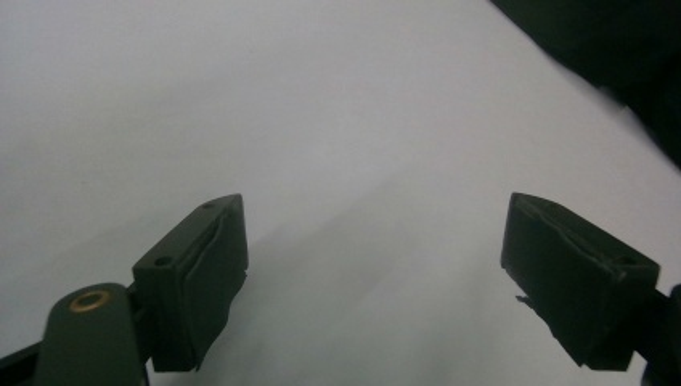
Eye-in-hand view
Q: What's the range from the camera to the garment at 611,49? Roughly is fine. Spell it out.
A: two hundred ten millimetres
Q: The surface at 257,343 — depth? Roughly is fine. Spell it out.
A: one hundred nine millimetres
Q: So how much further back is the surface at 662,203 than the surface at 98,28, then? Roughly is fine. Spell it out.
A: forty-five millimetres
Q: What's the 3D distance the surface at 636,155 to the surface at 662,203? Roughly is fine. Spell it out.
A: thirty-two millimetres
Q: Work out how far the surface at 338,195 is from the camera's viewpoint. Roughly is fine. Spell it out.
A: one hundred forty-one millimetres
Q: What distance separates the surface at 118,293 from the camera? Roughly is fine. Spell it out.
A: sixty-two millimetres
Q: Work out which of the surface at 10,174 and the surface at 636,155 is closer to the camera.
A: the surface at 10,174
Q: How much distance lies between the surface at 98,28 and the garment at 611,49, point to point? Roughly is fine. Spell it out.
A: two hundred seventy-five millimetres
